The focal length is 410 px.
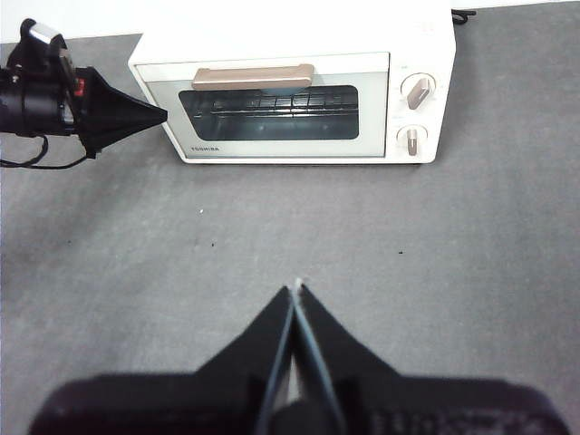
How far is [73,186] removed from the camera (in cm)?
64.1

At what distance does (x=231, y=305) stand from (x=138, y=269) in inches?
5.61

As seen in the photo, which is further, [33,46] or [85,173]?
[85,173]

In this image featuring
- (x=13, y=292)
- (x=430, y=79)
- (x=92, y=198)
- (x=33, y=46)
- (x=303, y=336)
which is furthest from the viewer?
(x=92, y=198)

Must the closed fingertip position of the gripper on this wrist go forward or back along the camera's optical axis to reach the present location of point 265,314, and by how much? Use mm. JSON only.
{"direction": "back", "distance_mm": 27}

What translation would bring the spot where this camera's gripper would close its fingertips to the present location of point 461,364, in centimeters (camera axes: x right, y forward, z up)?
(17.4, 30.0, -13.1)

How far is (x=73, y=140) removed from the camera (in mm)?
700

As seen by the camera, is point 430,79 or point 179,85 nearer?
point 430,79

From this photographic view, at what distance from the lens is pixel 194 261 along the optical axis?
0.542 metres

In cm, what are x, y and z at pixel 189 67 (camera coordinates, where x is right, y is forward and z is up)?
(-12.1, 46.3, 16.8)

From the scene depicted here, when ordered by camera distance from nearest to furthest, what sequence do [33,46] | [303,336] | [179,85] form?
[303,336]
[33,46]
[179,85]

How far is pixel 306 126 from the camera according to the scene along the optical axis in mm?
535

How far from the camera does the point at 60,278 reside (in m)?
0.550

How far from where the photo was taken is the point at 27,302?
1.755 ft

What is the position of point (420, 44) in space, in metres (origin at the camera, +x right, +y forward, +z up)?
(0.124, 0.412, 0.172)

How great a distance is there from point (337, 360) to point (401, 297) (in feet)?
1.373

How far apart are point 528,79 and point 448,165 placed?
9.07 inches

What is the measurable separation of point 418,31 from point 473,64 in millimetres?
331

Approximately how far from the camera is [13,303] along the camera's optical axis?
537mm

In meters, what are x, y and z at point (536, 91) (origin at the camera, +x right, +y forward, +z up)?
(0.377, 0.646, 0.197)

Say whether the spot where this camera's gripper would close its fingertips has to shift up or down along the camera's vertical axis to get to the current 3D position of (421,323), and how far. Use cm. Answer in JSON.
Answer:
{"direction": "down", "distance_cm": 9.6}

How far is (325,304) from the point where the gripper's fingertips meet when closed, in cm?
36.5

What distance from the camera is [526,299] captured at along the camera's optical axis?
46.4 cm

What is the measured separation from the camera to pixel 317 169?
1.999ft

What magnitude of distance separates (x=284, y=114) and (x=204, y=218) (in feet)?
0.606

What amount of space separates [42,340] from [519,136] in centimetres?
69.9
